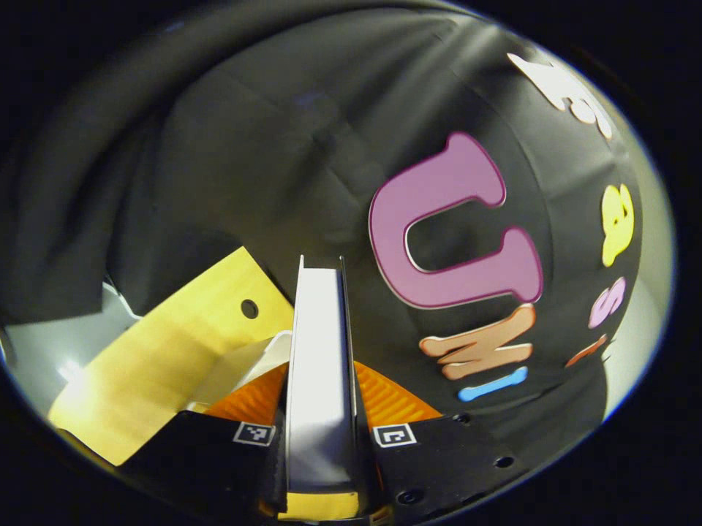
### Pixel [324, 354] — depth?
121 mm

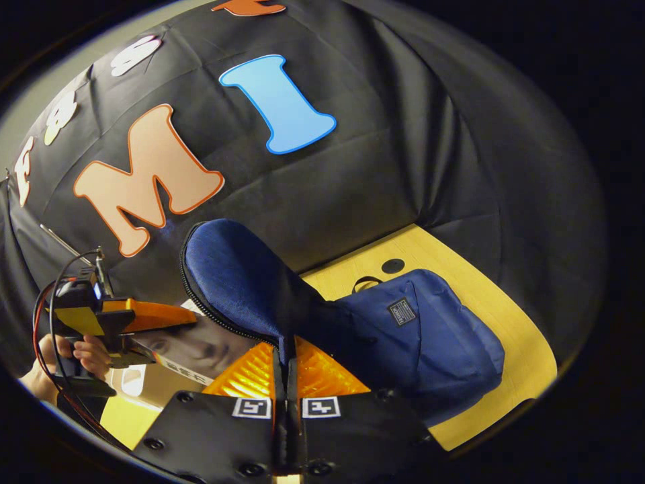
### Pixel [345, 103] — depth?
401 mm

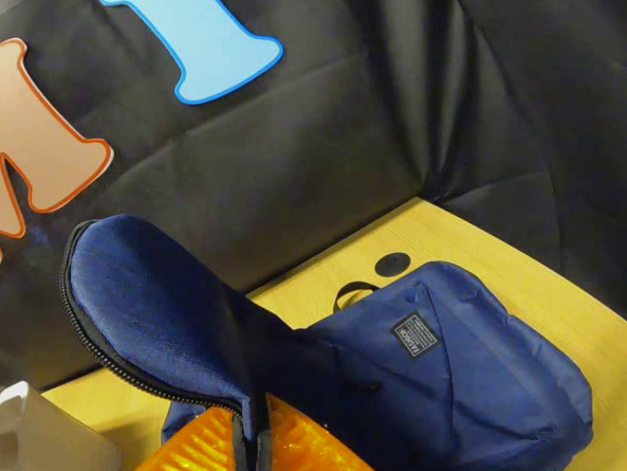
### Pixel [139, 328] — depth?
109 mm

